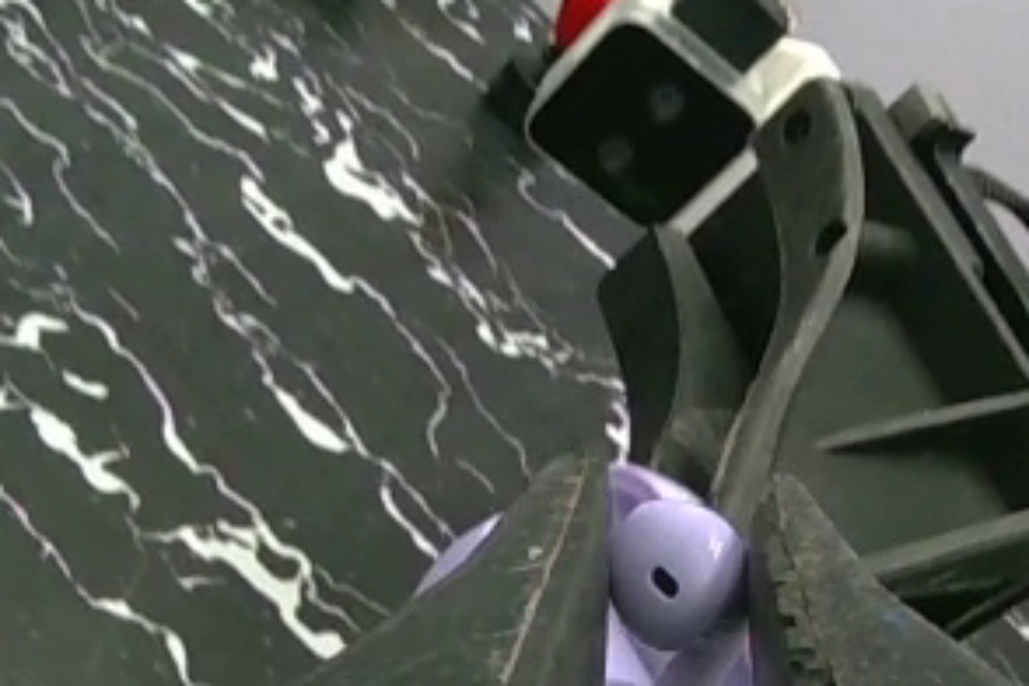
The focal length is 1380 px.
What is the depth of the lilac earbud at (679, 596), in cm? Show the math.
Actual size ~ 1.5 cm
Endpoints: (679, 502), (679, 649)
Size in pixels = 649 - 502 = 147 px
Depth = focal length * actual size / size in pixels = 1380 * 1.5 / 147 = 14.1 cm
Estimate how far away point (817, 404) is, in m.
0.215
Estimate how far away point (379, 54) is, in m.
0.573
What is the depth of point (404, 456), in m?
0.411
